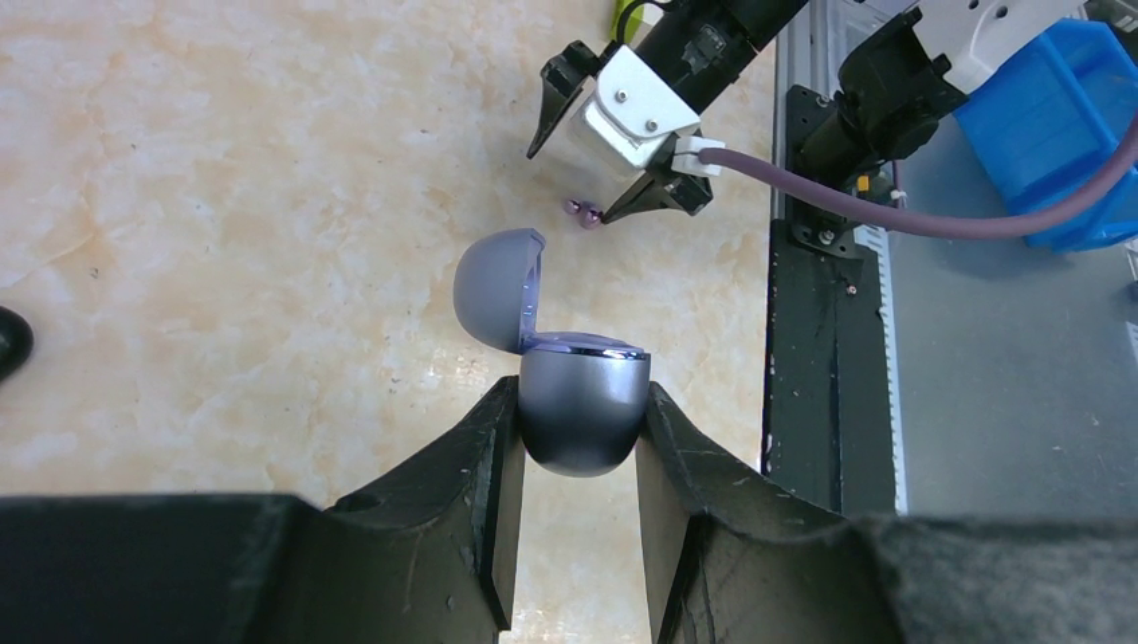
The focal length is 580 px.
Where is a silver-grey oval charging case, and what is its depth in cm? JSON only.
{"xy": [583, 379], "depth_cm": 11.1}
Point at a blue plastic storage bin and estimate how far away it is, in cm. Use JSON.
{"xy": [1044, 117], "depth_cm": 60.3}
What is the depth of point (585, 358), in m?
0.110
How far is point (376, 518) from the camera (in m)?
0.067
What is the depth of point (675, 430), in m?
0.106
